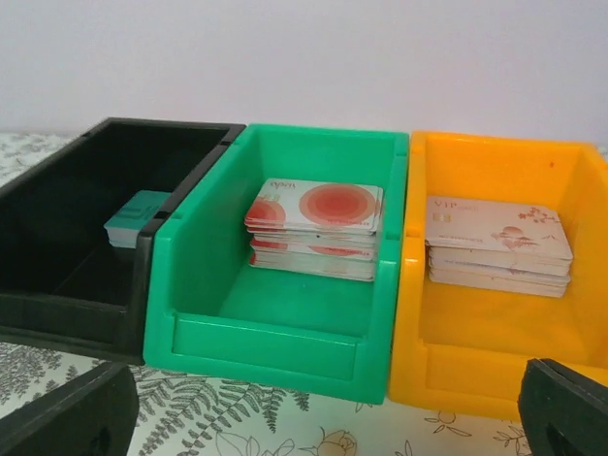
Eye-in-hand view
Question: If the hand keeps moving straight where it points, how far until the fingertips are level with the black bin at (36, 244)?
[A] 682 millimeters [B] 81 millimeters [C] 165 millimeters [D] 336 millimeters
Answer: C

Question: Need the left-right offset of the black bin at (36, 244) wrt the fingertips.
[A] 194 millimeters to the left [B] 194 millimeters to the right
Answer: A

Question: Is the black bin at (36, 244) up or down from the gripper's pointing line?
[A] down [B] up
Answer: A

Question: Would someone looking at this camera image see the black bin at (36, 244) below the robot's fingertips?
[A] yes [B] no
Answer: B

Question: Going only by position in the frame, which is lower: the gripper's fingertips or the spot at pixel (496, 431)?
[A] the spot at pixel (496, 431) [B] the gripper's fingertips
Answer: A

